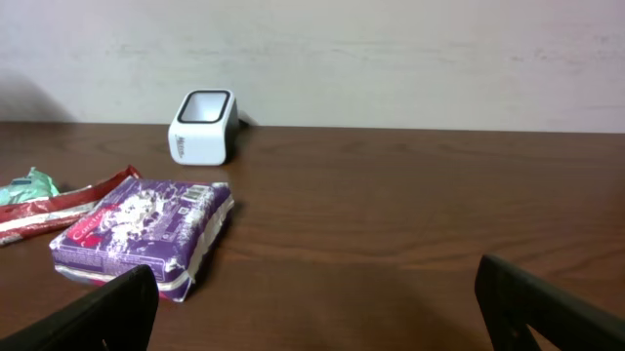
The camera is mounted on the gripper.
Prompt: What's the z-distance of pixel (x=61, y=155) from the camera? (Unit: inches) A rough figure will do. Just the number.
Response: 21

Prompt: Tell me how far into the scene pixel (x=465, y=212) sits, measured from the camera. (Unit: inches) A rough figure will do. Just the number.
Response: 15

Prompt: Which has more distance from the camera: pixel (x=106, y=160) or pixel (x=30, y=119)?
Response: pixel (x=30, y=119)

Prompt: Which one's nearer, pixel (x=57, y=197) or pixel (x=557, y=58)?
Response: pixel (x=57, y=197)

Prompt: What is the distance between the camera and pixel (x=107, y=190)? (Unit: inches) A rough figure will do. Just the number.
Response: 15

